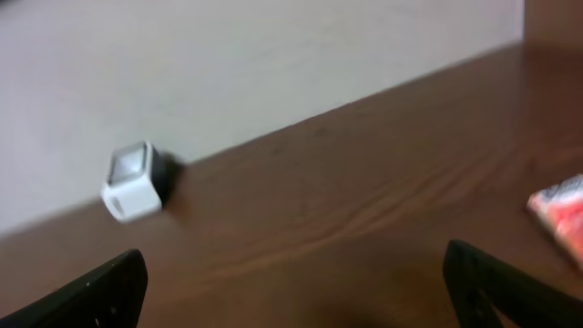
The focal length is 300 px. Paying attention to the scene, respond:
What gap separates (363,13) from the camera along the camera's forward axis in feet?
1.781

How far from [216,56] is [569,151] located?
52.4 centimetres

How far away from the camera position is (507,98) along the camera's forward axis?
1.449ft

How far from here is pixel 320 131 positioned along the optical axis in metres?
0.558

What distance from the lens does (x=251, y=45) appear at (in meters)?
0.541

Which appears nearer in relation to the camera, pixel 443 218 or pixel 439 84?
pixel 443 218

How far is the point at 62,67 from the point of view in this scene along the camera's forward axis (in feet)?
1.678

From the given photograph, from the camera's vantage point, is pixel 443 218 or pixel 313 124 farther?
pixel 313 124

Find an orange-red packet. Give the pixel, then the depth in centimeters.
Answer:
(560, 205), 24.4 centimeters

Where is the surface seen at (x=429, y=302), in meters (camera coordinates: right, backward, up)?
(0.114, -0.237, -0.113)

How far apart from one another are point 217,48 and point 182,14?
0.254ft

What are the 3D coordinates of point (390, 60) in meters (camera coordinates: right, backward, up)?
(0.204, -0.592, 0.206)

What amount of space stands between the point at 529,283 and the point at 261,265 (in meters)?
0.291

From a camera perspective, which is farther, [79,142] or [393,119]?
[79,142]

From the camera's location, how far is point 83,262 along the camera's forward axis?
453 mm

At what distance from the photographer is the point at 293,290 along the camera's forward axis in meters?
0.290

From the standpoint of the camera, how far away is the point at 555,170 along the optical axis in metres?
0.303

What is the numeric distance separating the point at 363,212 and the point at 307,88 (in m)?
0.330
